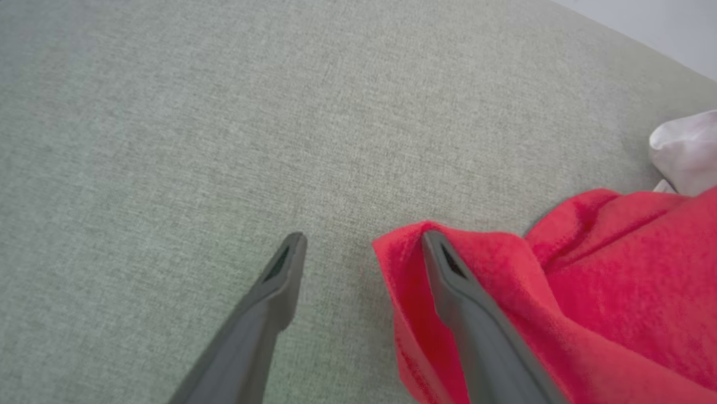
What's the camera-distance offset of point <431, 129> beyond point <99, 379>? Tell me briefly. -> 55 millimeters.
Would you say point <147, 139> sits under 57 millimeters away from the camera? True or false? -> False
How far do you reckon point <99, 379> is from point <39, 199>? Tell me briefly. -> That's roughly 73 millimeters.
